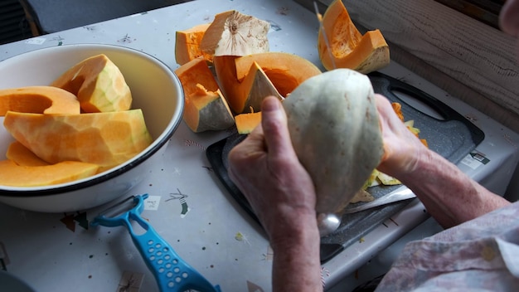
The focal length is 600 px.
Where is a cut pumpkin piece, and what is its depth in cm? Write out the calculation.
Position in the image: (81, 136)
Edge pixels: (5, 128), (151, 139)
Apparent span = √((151 − 5)² + (139 − 128)²) = 146 px
Real span ≈ 21.0 cm
Depth = focal length × real span / apparent span = 600 × 21.0 / 146 = 86.3 cm
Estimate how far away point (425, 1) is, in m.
1.174
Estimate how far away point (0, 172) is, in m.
0.824
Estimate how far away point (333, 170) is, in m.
0.711
